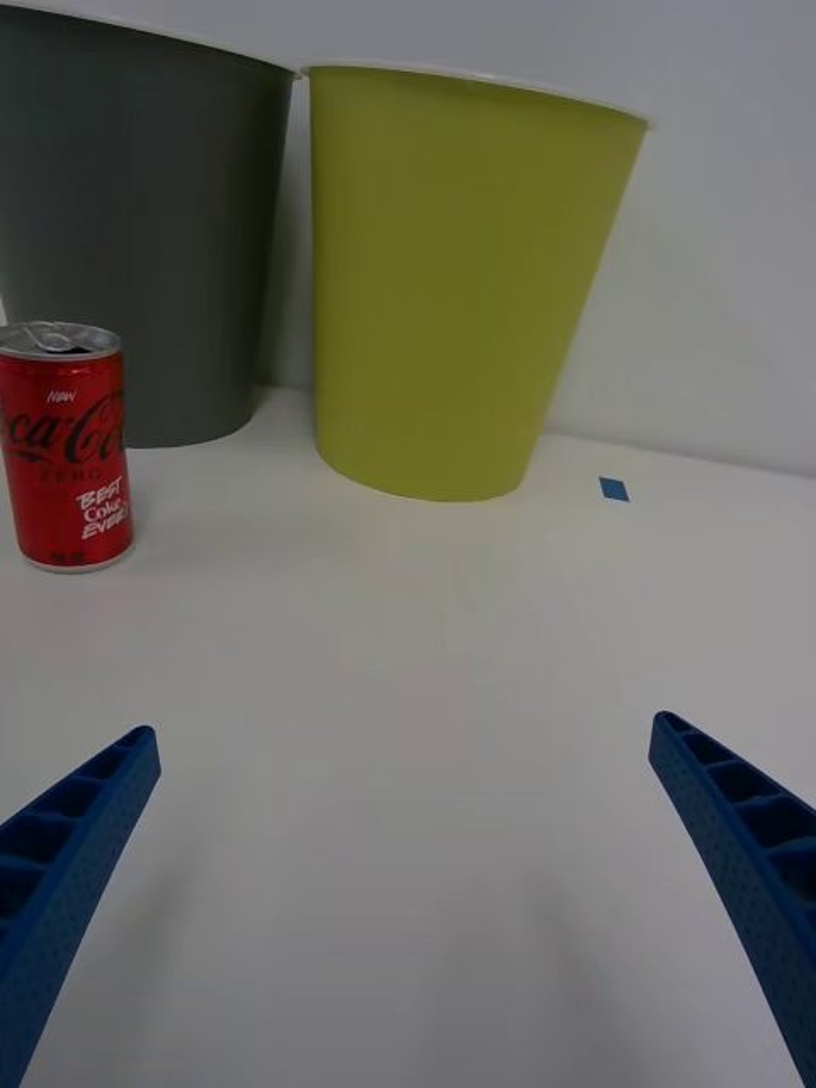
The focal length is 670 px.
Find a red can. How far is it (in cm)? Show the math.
Pixel: (67, 447)
Opposite edges: (56, 323), (72, 569)
Apparent size = √((72 - 56)² + (569 - 323)²) = 247 px
Actual size ≈ 11.1 cm
Distance from the camera = focal length · actual size / apparent size = 670 · 11.1 / 247 = 30.1 cm
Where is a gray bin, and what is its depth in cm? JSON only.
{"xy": [138, 257], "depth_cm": 37.9}
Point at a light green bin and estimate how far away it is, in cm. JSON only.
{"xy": [459, 291], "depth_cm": 36.5}
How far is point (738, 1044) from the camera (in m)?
0.178
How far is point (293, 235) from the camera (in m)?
0.525
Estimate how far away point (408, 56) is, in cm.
46.5
